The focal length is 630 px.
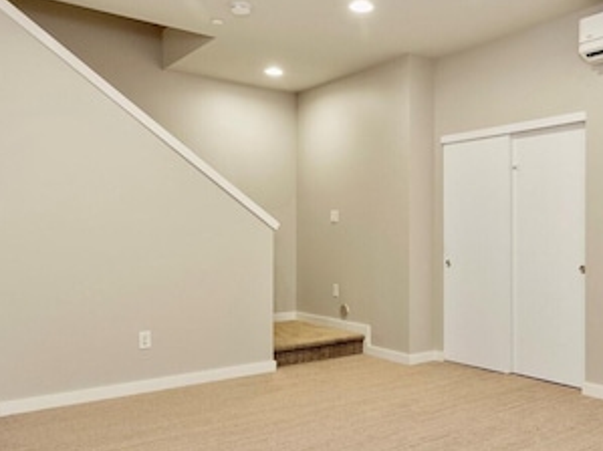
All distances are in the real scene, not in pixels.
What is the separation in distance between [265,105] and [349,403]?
3.79m

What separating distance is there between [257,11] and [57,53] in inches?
51.8

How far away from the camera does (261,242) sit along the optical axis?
5.24 metres

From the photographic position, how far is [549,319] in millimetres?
4470

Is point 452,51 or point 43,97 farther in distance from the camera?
point 452,51

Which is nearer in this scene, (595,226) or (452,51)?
(595,226)

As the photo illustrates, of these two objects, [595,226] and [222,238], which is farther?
[222,238]

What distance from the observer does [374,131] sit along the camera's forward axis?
19.0 feet

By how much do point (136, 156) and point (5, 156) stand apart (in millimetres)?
791

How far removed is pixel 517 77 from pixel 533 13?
0.55m

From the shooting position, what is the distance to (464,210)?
5176mm

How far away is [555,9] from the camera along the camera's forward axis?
4.14m

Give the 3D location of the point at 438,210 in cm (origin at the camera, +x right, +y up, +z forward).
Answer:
(122, 13, 543)

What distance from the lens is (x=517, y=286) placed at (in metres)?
4.75

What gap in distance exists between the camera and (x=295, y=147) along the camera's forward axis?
706 centimetres

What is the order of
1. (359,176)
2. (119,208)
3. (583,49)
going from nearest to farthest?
(583,49)
(119,208)
(359,176)

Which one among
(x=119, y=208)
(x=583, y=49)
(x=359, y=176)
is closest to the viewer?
(x=583, y=49)

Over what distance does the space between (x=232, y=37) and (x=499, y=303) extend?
301cm

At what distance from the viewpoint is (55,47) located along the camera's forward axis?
4418mm

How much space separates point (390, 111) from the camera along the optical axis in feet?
18.2

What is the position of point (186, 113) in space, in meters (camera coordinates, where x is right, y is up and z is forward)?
(-1.09, 1.10, 6.52)

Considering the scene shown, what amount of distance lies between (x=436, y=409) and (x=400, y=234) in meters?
1.88

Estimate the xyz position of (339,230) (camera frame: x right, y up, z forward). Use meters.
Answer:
(0.41, -0.05, 6.28)
